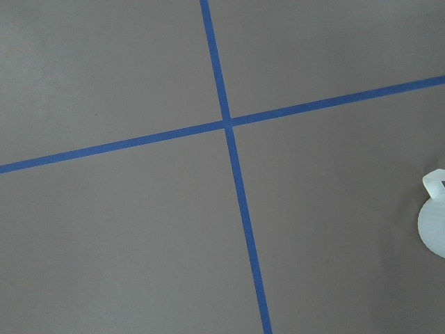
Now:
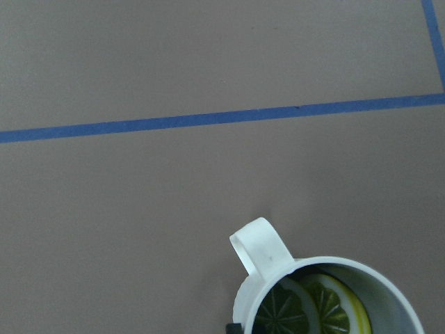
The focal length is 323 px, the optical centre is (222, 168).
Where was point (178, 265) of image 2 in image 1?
[378, 192]
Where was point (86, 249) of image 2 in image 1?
[315, 188]
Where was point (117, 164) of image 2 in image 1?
[325, 130]
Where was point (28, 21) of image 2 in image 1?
[239, 31]
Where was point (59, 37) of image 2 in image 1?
[265, 41]
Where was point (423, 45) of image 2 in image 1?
out of view
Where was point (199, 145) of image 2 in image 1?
[381, 110]
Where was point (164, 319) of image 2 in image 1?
[373, 226]
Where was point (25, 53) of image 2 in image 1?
[243, 56]
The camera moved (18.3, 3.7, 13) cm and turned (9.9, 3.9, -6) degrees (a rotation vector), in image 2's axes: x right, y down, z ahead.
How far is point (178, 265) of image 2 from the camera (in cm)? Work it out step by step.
In image 1: (378, 192)
Lens distortion: small
Corrected for the turn = (378, 192) rotated by (-9.9, -3.9, 6) degrees = (350, 263)
Parallax in x = 350 - 178 = 172 px
Pixels from centre = 350 - 222 = 128 px
Depth = (focal length * move right - pixels from centre * move ahead) / parallax = (323 * 18.3 - 128 * 13) / 172 = (5910.9 - 1664) / 172 = 4246.9 / 172 = 24.7 cm
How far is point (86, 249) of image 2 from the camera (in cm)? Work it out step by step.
In image 1: (315, 188)
Lens distortion: small
Corrected for the turn = (315, 188) rotated by (-9.9, -3.9, 6) degrees = (288, 253)
Parallax in x = 288 - 86 = 202 px
Pixels from centre = 288 - 222 = 66 px
Depth = (focal length * move right - pixels from centre * move ahead) / parallax = (323 * 18.3 - 66 * 13) / 202 = (5910.9 - 858) / 202 = 5052.9 / 202 = 25.0 cm
